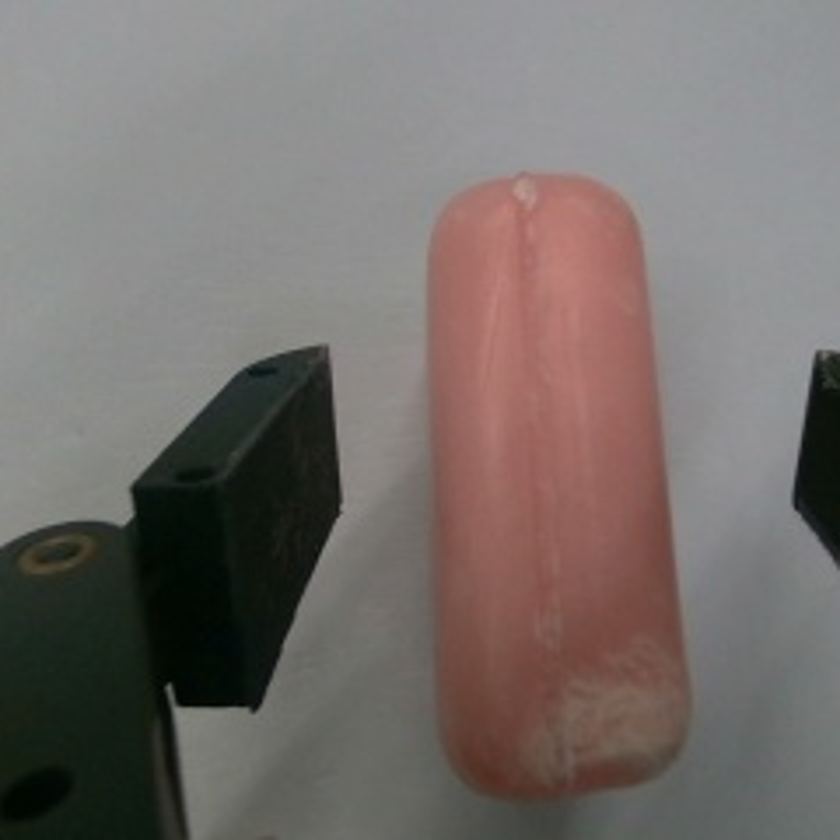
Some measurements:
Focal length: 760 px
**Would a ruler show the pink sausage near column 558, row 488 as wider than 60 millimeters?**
No

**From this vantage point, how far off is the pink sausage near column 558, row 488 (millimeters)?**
89 millimeters or so.

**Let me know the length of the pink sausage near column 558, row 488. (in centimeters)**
Maybe 7.7 centimeters.

